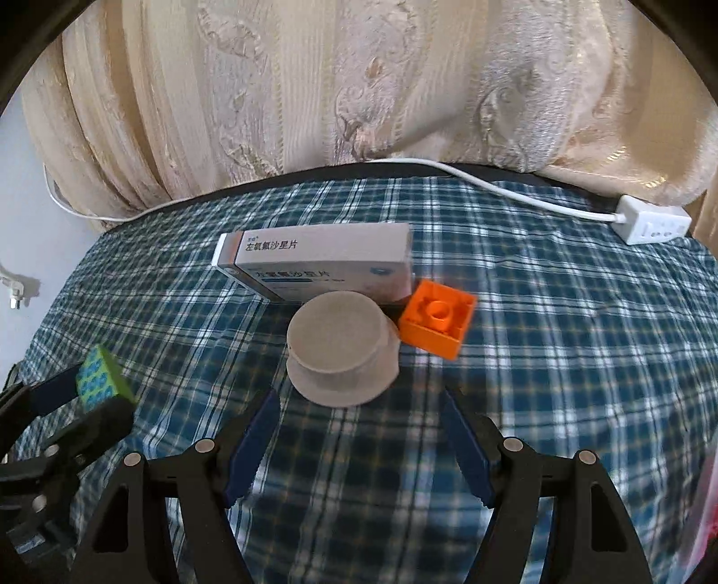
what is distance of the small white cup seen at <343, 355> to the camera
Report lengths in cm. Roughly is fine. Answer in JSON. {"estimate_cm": 13}
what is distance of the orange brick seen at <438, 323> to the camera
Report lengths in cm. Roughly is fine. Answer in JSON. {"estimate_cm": 13}
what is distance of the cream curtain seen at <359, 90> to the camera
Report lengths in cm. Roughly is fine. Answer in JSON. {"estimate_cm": 22}
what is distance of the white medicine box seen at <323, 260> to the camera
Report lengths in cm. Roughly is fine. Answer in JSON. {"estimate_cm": 12}
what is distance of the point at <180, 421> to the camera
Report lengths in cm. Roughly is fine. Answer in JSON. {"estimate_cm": 13}
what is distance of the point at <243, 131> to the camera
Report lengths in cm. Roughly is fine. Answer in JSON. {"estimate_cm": 28}
